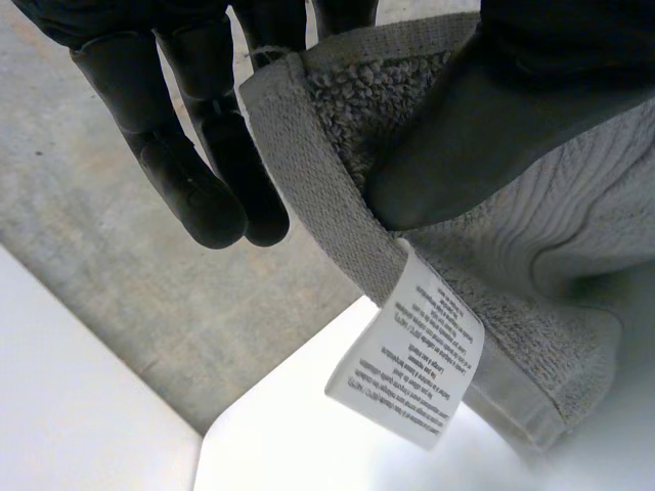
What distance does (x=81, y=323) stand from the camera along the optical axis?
0.59 metres

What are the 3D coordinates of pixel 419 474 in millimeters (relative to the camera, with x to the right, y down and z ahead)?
(69, 172, 305)

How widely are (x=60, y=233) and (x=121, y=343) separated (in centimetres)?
18.3

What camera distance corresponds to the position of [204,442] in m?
0.61

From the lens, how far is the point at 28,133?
1.767 feet

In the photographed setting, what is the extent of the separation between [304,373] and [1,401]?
34.2 centimetres

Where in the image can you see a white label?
[405, 352]

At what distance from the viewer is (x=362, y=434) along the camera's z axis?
38.4 centimetres

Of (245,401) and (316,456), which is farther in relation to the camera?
(245,401)

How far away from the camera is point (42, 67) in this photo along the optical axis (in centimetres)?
52.9

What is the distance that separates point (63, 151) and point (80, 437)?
37.3 centimetres

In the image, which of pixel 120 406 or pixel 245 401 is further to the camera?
pixel 245 401

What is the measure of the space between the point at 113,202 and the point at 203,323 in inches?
8.84

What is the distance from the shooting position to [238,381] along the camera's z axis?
0.66 metres

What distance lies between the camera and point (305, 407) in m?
0.49

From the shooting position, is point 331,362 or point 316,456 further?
point 331,362

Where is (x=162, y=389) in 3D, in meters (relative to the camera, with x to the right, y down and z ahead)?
(-0.263, 0.222, 0.632)

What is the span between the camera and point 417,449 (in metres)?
0.33
